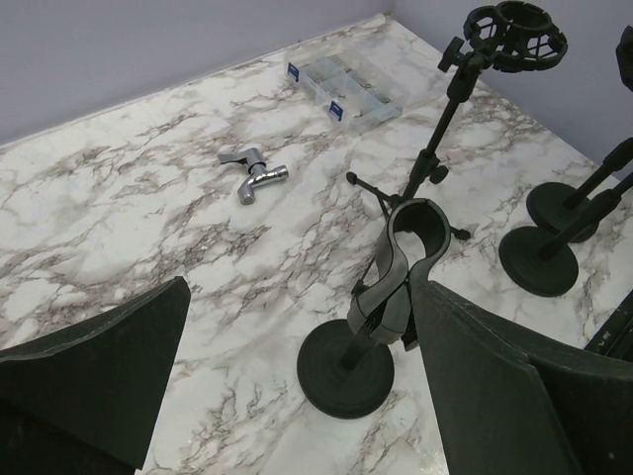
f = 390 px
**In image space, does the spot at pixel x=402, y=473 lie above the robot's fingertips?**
No.

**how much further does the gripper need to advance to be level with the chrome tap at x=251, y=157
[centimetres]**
37.2 centimetres from the fingertips.

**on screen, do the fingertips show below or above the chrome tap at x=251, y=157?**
In the camera image, the fingertips are below the chrome tap at x=251, y=157.

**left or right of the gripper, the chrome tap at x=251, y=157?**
Going by the photo, left.

